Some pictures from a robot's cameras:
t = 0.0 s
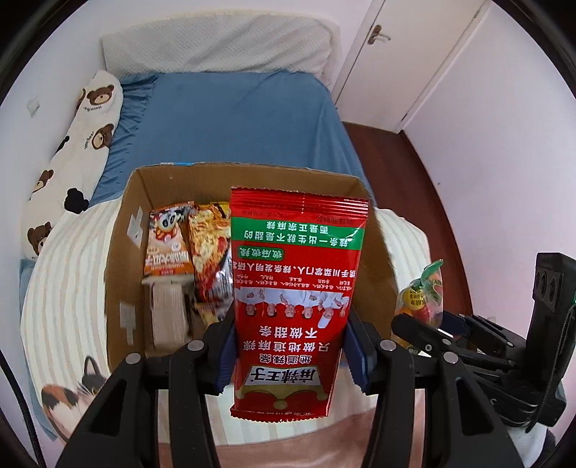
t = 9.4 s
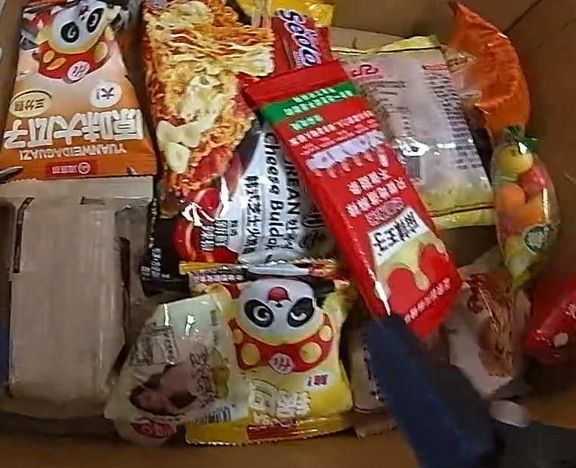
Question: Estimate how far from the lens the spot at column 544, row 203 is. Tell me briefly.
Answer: 23 centimetres.

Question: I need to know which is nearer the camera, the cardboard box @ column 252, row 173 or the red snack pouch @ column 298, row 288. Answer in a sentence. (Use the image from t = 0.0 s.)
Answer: It's the red snack pouch.

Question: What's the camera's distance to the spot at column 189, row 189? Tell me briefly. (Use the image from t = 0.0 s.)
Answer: 31 centimetres.

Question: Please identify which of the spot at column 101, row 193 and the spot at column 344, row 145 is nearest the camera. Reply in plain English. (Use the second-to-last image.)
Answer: The spot at column 101, row 193, by the look of it.

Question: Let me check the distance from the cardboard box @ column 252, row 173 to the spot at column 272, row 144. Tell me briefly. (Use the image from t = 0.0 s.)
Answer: Around 67 centimetres, point to point.

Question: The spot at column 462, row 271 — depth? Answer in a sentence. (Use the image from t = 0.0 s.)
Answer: It's roughly 151 centimetres from the lens.

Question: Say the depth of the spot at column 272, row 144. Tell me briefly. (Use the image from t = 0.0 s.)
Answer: 89 centimetres, roughly.

